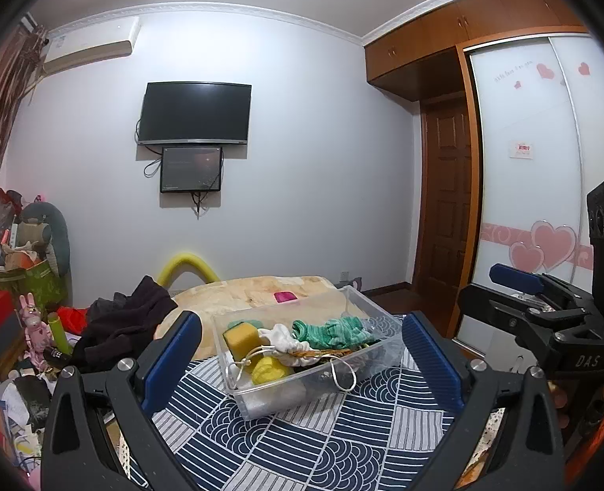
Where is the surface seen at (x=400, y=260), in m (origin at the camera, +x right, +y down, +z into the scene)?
(1.012, 0.159, 2.356)

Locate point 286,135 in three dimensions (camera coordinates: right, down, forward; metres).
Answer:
(-0.110, -0.780, 1.602)

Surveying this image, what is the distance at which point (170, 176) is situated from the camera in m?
1.271

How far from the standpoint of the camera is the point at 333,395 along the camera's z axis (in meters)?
0.284

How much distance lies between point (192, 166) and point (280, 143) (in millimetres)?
630

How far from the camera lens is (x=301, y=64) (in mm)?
1508

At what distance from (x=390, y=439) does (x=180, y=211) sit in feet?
5.105

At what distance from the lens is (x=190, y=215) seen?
1.441 meters

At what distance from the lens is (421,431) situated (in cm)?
20.8

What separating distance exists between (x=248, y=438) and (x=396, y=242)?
7.540ft

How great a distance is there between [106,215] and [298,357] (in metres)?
1.584

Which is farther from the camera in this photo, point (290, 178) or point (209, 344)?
point (290, 178)

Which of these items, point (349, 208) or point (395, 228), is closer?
point (349, 208)

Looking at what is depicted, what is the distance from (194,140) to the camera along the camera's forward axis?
129.0 cm

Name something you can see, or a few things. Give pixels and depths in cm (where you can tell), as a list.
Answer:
- navy-and-white patterned cloth (313,454)
- smaller dark screen (192,169): 132.1 cm
- yellow foam arch (187,265): 148.4 cm

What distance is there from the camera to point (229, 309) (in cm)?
70.3

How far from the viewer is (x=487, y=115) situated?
0.937 metres
